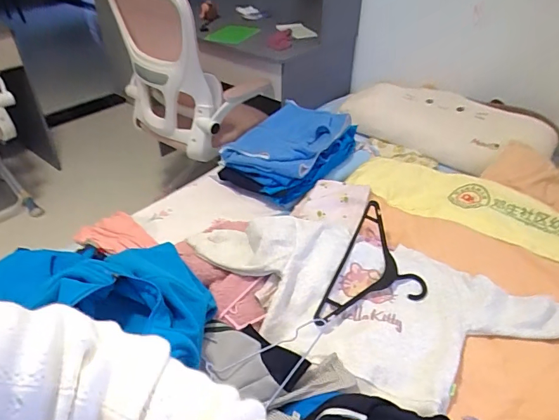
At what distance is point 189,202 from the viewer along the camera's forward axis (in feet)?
4.385

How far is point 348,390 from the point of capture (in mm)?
754

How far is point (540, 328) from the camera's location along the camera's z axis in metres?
0.876

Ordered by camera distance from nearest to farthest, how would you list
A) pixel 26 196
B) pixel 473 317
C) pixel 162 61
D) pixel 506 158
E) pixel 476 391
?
pixel 476 391 < pixel 473 317 < pixel 506 158 < pixel 162 61 < pixel 26 196

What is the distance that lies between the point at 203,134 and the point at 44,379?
1.529 meters

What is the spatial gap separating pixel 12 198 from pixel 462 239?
2.017 metres

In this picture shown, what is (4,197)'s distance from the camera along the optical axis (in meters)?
2.055

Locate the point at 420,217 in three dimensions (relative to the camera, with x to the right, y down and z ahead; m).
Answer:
(0.408, 0.023, 1.230)

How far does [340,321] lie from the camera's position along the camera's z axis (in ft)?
3.013

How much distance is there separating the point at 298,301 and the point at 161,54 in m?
1.033

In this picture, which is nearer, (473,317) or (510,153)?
(473,317)

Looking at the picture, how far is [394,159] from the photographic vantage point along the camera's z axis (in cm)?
154.3

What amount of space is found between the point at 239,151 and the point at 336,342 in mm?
722

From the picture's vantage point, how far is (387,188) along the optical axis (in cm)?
134.0

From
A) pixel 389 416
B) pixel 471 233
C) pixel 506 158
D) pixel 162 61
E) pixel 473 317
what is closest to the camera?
pixel 389 416

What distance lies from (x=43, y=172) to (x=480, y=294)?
225.5 centimetres

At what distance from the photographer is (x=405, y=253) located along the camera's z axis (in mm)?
1056

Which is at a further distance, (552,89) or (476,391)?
(552,89)

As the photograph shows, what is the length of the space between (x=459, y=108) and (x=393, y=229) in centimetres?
72.6

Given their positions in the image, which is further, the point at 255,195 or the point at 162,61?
the point at 162,61

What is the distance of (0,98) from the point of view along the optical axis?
1.741m

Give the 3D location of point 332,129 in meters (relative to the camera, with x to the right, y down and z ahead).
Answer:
(0.178, -0.269, 1.427)

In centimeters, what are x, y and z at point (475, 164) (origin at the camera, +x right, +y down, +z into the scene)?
(69.6, -16.1, 150.7)
